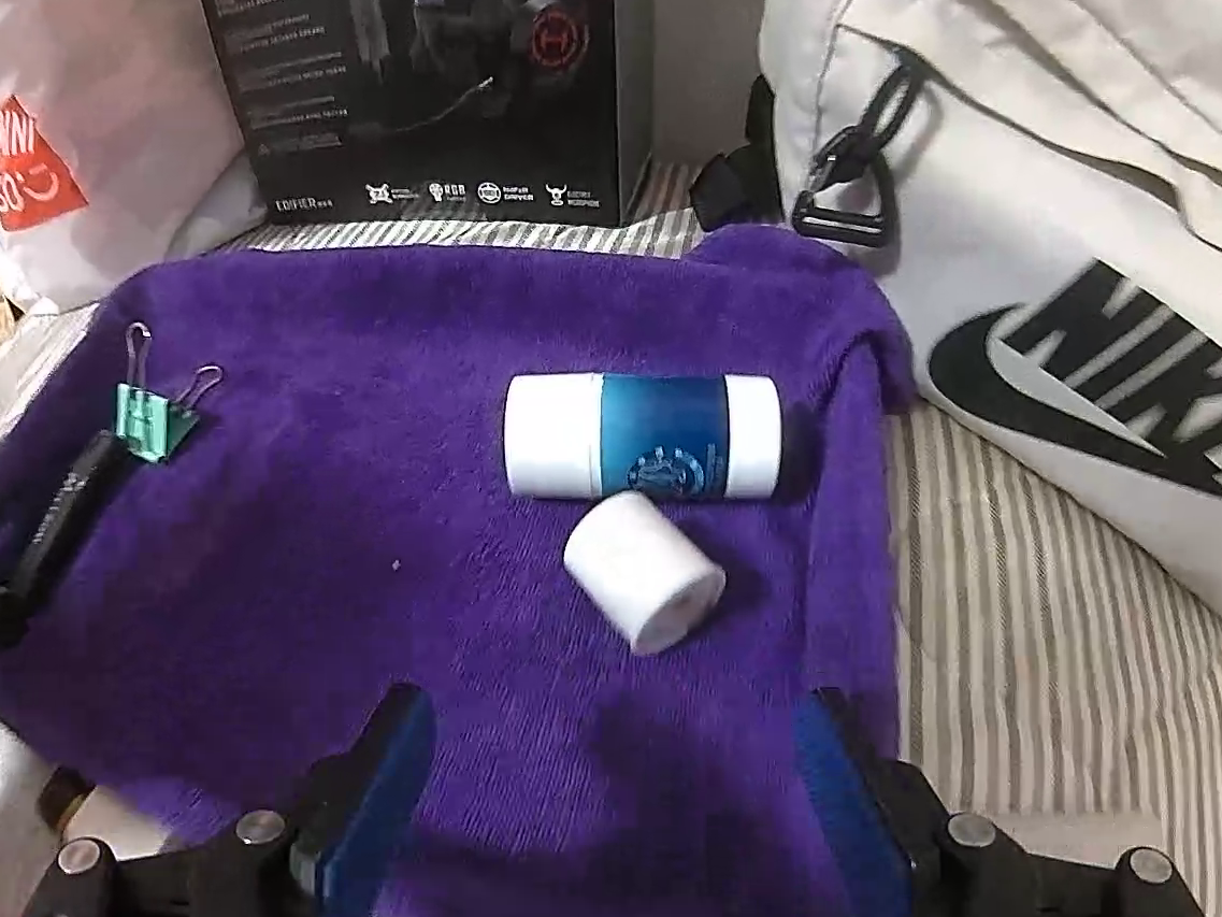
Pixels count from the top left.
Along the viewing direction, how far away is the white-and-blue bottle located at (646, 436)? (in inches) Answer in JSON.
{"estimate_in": 6.9}
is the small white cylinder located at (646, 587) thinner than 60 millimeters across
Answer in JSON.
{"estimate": true}
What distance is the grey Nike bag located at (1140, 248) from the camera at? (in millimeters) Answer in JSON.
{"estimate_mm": 127}
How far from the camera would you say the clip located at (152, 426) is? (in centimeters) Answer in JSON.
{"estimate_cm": 21.4}
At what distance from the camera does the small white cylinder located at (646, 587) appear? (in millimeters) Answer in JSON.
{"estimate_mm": 155}
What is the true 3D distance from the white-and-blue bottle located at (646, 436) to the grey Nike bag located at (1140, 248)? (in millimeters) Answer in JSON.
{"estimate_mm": 154}
